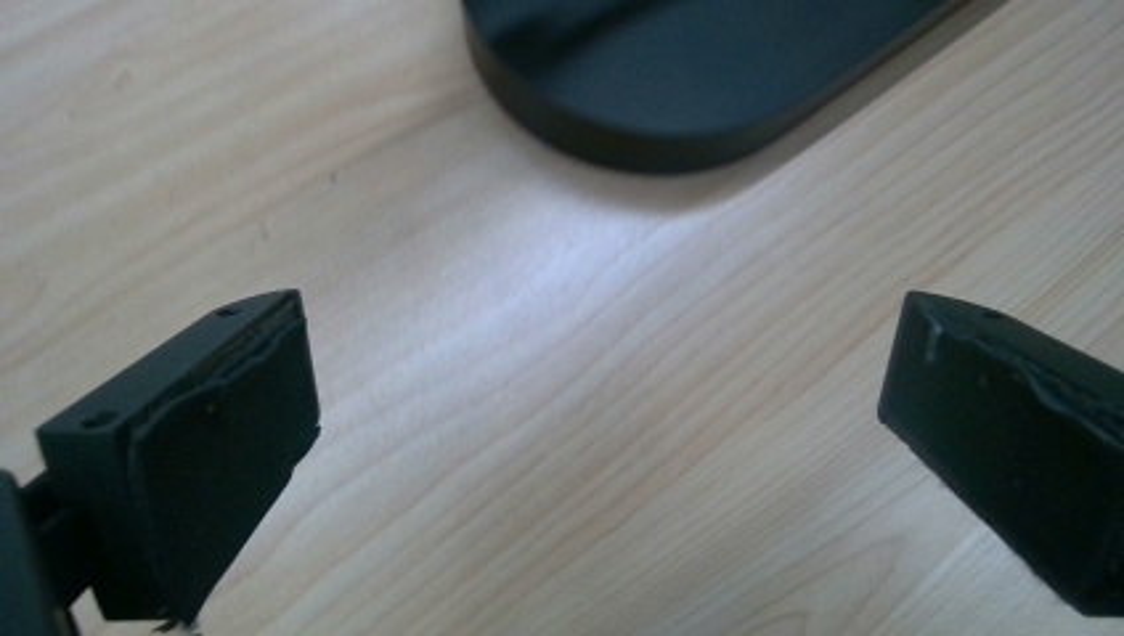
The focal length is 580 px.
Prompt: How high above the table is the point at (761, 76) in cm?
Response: 1.5 cm

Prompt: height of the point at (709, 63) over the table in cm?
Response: 1.6 cm

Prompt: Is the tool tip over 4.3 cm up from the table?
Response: yes

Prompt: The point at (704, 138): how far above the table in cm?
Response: 1.9 cm

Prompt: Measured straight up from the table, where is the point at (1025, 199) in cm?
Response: 0.0 cm

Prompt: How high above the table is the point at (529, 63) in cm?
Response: 2.3 cm

